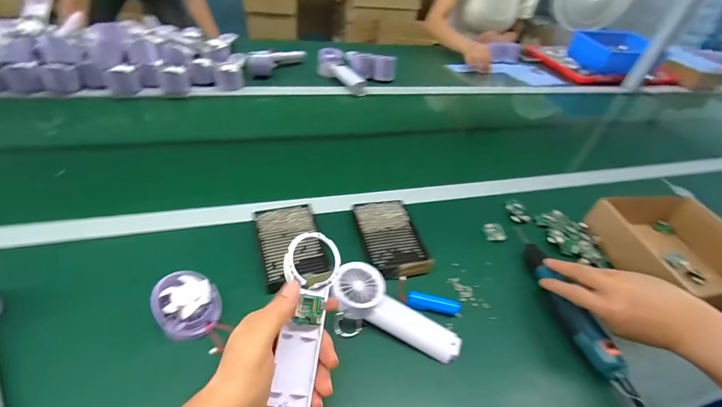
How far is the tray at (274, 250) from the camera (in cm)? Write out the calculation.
Opposite edges: (258, 211), (275, 292)
Real size: about 11.9 cm
Size in the image = sqrt((275 - 258)^2 + (292 - 211)^2) = 83 px
Focal length: about 350 px
Distance from the camera = focal length * real size / size in the image = 350 * 11.9 / 83 = 50.2 cm
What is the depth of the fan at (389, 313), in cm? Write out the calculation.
Opposite edges: (338, 269), (450, 362)
Real size: about 18.1 cm
Size in the image = sqrt((450 - 338)^2 + (362 - 269)^2) = 146 px
Distance from the camera = focal length * real size / size in the image = 350 * 18.1 / 146 = 43.4 cm
